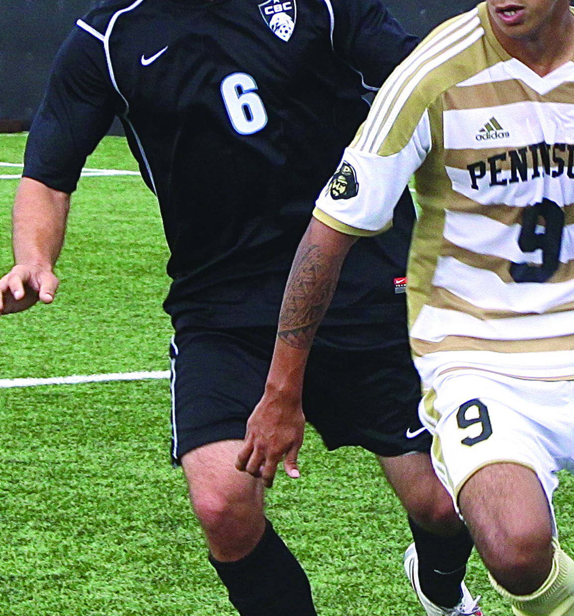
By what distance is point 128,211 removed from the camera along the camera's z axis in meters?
22.4

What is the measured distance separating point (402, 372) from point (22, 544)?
2.02 m

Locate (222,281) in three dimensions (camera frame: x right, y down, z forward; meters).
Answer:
(-0.13, -0.05, 7.99)

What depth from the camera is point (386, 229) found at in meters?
7.20

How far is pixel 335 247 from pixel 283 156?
0.92 meters

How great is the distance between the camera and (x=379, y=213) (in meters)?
6.98

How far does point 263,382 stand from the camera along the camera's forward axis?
776cm

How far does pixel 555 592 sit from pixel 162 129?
1.47 metres

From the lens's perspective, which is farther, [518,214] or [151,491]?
[151,491]

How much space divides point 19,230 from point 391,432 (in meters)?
0.84

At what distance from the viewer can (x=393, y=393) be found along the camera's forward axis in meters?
7.98

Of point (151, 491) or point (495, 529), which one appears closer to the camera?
point (495, 529)

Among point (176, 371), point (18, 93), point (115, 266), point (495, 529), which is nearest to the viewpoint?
point (495, 529)

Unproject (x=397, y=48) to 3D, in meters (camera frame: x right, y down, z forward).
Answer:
(0.22, -0.52, 7.99)

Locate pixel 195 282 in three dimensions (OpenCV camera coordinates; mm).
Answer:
(-184, -51, 8053)

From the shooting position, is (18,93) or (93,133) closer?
(93,133)

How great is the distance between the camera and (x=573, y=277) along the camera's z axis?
7.16 m

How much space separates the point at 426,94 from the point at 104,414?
5.75m

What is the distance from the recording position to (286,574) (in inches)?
292

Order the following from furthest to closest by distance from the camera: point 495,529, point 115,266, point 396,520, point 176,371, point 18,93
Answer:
point 18,93 → point 115,266 → point 396,520 → point 176,371 → point 495,529

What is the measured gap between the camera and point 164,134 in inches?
312

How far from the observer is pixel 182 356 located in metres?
7.93

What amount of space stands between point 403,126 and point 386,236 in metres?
1.41
